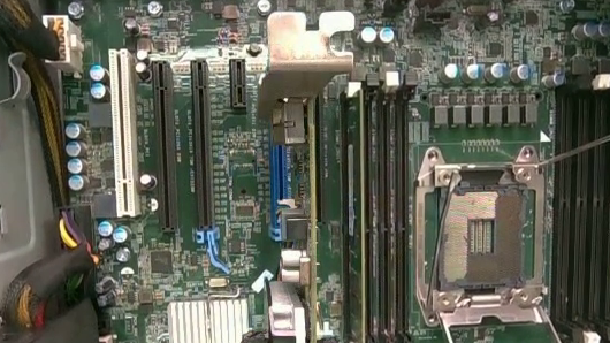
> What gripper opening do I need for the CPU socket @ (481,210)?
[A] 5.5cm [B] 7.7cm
[B]
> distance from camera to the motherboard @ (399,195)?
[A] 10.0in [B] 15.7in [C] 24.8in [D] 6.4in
[A]
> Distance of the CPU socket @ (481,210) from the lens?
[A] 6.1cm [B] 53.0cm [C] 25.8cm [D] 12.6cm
[C]
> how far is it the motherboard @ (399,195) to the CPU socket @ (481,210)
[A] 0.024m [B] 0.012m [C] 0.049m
[C]
